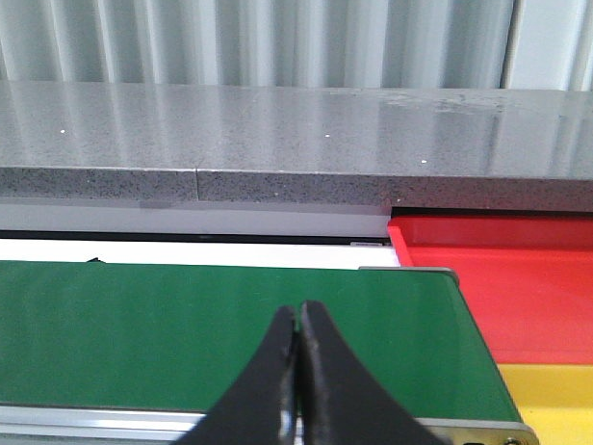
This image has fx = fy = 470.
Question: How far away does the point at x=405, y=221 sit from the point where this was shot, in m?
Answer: About 0.551 m.

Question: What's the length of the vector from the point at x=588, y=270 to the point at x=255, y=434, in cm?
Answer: About 54.7 cm.

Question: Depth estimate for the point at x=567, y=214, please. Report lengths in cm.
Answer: I'd estimate 53.9 cm.

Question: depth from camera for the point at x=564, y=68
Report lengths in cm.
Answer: Around 95.7 cm.

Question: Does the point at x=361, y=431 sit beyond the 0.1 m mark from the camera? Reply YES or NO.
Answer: NO.

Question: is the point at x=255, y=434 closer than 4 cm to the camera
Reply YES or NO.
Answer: NO.

